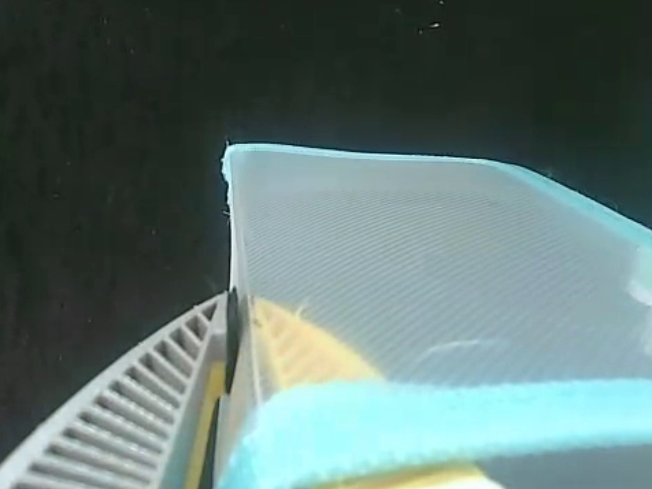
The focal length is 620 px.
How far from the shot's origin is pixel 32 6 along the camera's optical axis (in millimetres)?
308

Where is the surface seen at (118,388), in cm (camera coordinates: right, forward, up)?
(-3.4, 10.3, -2.4)

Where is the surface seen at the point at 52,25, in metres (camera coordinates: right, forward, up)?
(-0.139, 0.311, 0.112)

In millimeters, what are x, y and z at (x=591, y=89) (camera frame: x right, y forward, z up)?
(130, 312, 76)

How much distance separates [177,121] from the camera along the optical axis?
325 mm

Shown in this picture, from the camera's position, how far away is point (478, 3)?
1.027 feet

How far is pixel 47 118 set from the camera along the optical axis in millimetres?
323

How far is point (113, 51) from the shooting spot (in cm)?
31.8

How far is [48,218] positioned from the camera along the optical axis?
32.8 centimetres

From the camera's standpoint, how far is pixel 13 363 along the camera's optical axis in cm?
33.3

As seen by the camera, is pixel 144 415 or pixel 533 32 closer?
pixel 144 415

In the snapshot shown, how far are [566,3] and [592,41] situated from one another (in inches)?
0.90

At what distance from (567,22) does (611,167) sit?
75 mm

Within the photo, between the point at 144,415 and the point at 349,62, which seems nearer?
the point at 144,415

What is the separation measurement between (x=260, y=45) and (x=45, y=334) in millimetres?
192

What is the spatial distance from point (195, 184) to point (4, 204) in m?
0.102

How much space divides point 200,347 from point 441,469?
0.167ft

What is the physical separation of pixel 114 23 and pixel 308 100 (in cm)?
10.7

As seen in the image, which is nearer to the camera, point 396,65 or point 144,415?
point 144,415

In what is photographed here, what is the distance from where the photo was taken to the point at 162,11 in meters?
0.312

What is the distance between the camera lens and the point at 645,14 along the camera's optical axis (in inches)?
12.09
